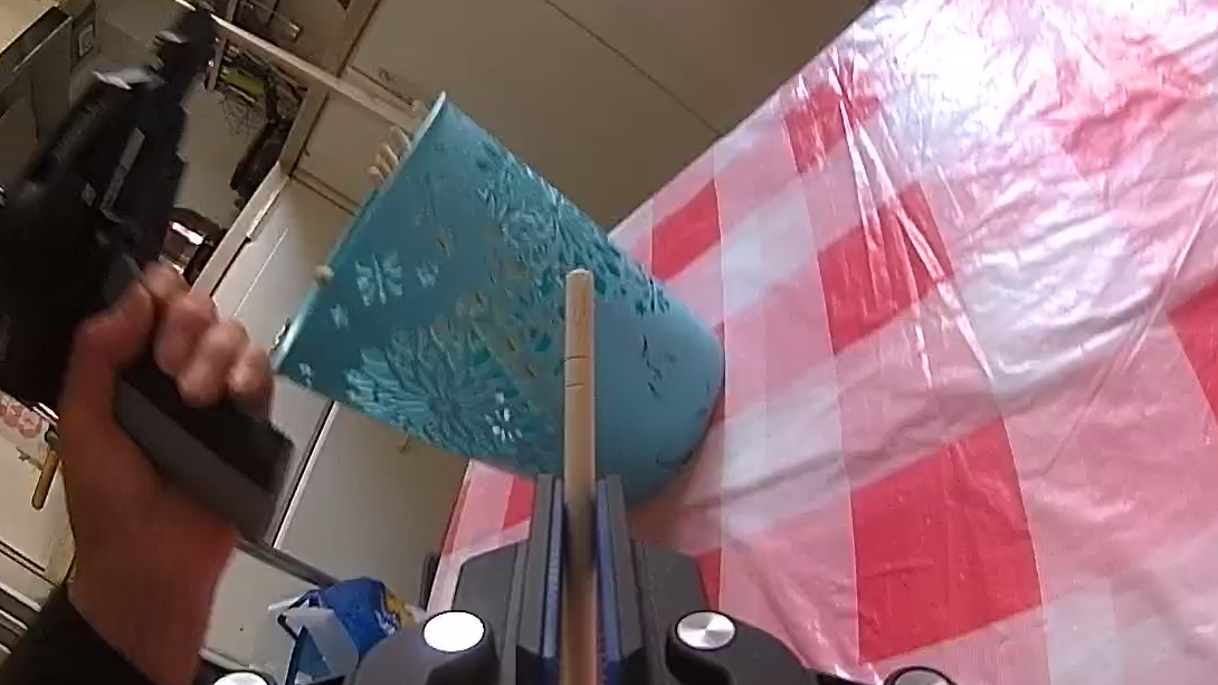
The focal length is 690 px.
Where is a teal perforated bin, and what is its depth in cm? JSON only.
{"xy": [436, 325], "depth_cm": 23.0}
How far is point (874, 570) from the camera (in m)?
0.18
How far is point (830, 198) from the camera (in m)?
0.29
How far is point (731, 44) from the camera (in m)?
1.02
